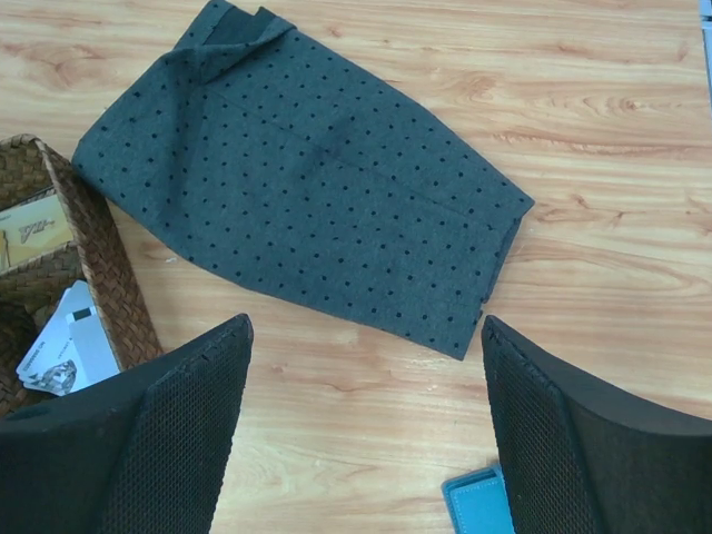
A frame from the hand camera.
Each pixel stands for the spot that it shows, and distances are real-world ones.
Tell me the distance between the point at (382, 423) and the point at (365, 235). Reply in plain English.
Estimated: 161mm.
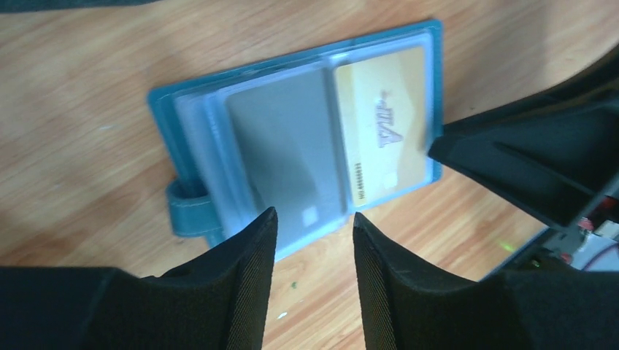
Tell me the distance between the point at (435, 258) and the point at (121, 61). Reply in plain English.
Estimated: 261mm.
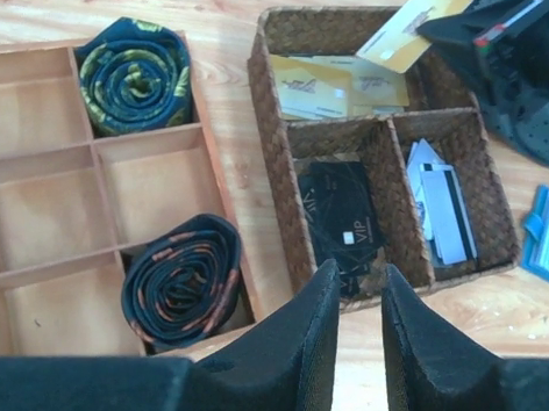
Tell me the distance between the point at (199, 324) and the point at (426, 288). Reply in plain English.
Estimated: 173mm.
